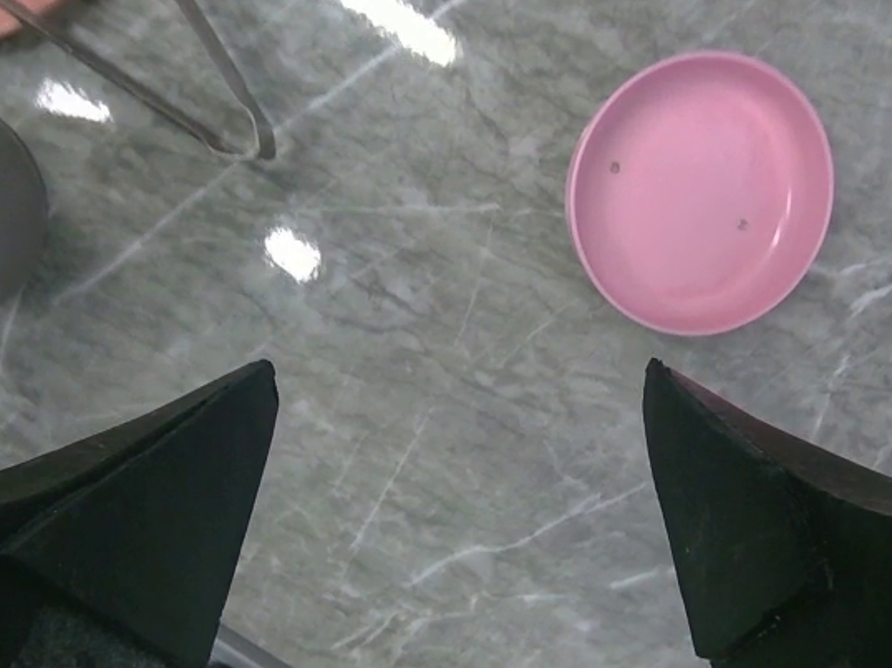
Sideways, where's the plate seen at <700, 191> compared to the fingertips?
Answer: right: 10.0 centimeters
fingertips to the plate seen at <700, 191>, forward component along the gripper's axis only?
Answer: 13.5 centimeters
